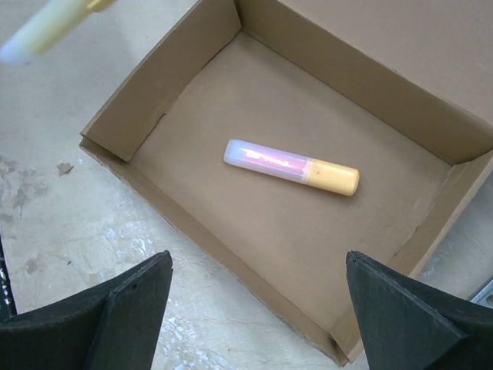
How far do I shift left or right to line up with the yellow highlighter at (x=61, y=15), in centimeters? My estimate is 11.8 cm left.
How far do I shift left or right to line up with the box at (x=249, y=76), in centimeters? My estimate is 1.2 cm left.
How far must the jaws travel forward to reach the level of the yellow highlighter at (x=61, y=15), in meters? 0.127 m ahead.
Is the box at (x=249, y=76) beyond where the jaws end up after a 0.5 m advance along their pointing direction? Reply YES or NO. NO.
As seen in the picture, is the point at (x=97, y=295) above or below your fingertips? The point at (x=97, y=295) appears below the fingertips in the picture.
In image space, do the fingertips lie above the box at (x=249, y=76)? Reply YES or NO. NO.
